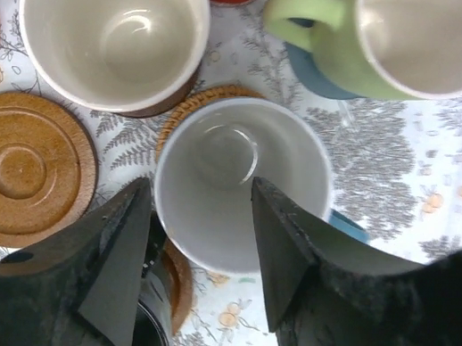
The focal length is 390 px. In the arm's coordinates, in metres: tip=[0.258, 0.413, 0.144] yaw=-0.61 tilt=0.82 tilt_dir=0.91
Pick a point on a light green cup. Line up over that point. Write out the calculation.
Light green cup: at (410, 39)
Spot straight below the gripper: (192, 153)
Offset right in the picture ≈ 0.144 m
Offset up in the picture ≈ 0.078 m
Picture right, in the arm's axes = (cos(yaw), sin(yaw)) = (cos(-0.61), sin(-0.61)) = (0.820, -0.573)
Picture up, in the arm's axes = (-sin(yaw), cos(yaw)) = (0.573, 0.820)
Move = offset right × picture right + offset up × picture up = 0.144 × (0.820, -0.573) + 0.078 × (0.573, 0.820) = (0.163, -0.019) m
New position = tip + move = (0.258, 0.413) + (0.163, -0.019) = (0.421, 0.394) m
Distance to move = √(0.163² + (-0.019)²) = 0.164 m
Already lined up (within 0.02 m)? 0.164 ≥ 0.02, so no
